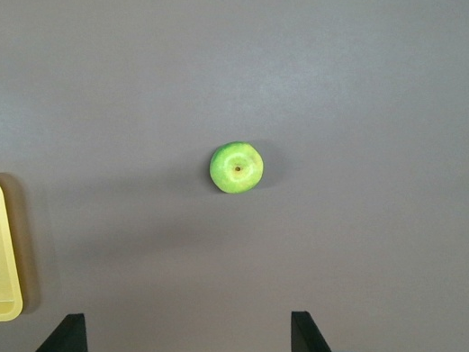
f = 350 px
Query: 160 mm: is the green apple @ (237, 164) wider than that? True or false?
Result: False.
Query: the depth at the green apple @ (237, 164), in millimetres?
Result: 518
